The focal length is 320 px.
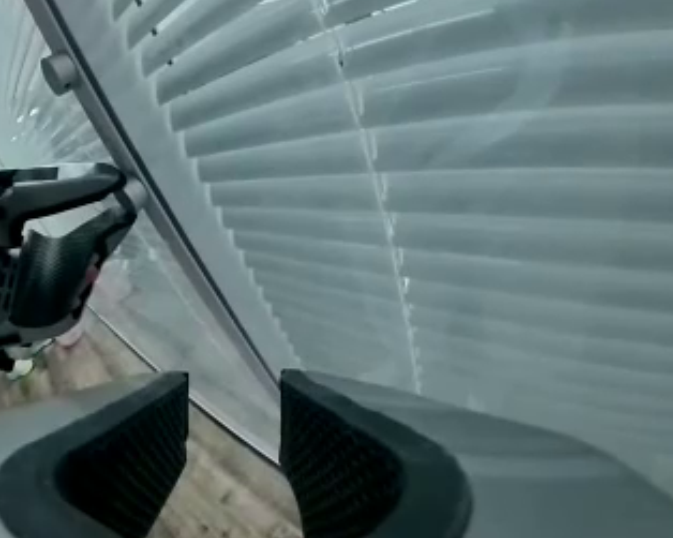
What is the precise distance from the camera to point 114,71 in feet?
0.519

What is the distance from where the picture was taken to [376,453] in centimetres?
7.5

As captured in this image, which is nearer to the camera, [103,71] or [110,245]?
[103,71]

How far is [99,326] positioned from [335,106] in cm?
251.8

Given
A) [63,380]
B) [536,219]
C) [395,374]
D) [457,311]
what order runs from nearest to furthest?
[536,219] → [457,311] → [395,374] → [63,380]

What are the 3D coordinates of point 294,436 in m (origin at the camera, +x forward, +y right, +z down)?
(0.107, -0.012, 0.057)

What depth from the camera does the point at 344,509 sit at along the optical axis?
0.284 ft

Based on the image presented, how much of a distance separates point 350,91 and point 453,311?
0.137 metres

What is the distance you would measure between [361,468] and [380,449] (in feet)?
0.035

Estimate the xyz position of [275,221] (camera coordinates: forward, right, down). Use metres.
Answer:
(0.220, -0.041, -0.032)

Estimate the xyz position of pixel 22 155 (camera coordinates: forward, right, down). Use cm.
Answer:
(54.6, -79.6, -27.7)

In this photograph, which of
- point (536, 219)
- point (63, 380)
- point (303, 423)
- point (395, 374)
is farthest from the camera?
point (63, 380)

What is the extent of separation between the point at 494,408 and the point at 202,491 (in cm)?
116.0

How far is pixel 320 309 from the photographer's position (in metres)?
0.269

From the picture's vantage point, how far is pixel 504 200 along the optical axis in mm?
139

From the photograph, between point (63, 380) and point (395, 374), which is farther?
point (63, 380)

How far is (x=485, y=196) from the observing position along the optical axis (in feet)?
0.467

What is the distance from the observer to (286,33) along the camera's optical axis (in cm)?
12.3

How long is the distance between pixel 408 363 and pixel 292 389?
17.5cm

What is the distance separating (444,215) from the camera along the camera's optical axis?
15.9cm

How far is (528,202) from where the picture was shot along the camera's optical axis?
0.442 feet

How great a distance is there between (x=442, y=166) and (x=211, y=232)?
7.15 inches

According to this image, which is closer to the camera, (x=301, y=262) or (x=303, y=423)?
(x=303, y=423)
